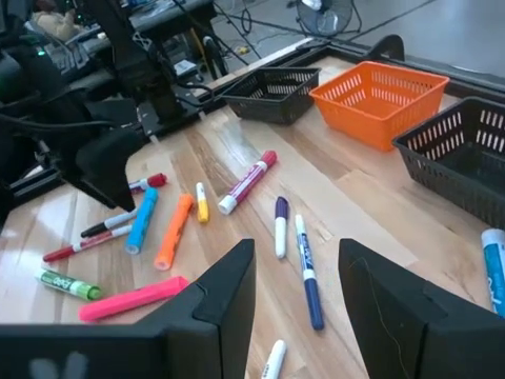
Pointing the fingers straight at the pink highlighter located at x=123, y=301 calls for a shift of 15.7 centimetres to the left and 17.7 centimetres down.
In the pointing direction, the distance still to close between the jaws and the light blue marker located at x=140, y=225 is 31.1 centimetres.
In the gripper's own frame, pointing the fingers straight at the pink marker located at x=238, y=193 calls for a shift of 4.4 centimetres to the left and 10.0 centimetres down.
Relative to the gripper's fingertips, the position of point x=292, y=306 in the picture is lower.
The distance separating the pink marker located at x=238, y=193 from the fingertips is 33.3 centimetres.
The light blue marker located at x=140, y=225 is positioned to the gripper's left.
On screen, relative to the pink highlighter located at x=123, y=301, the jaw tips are higher.
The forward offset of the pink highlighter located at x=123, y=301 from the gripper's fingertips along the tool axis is 19.7 centimetres.
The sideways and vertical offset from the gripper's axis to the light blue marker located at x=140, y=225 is 17.4 centimetres to the left and 14.5 centimetres down.
